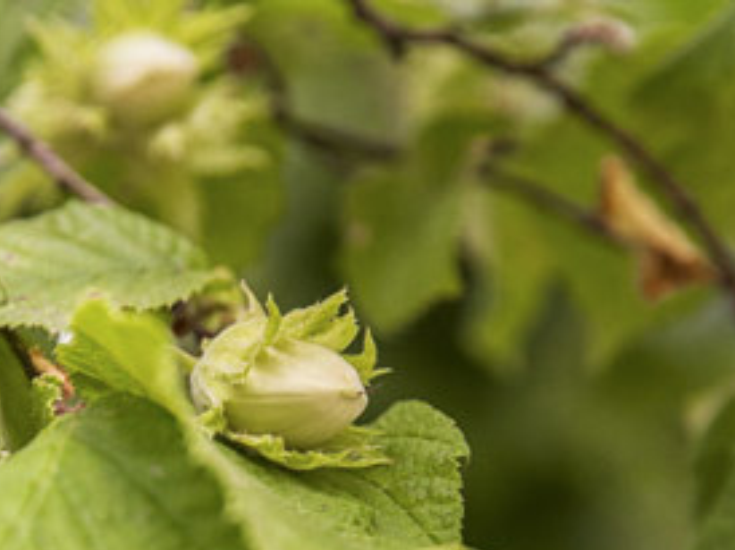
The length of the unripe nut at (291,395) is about 0.018 m.
